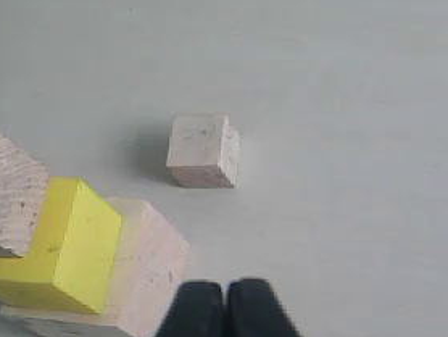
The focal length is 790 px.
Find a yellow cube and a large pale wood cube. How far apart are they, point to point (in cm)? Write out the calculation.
Yellow cube: pixel (65, 270), depth: about 42.1 cm
Large pale wood cube: pixel (147, 274), depth: about 48.7 cm
Gap across the image: about 4.1 cm
Depth gap = 48.7 - 42.1 = 6.6 cm
Total distance = sqrt(gap across the image^2 + depth gap^2) = sqrt(4.1^2 + 6.6^2) = 7.8 cm
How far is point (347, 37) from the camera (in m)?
0.593
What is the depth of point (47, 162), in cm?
63.0
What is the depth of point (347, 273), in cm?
50.5
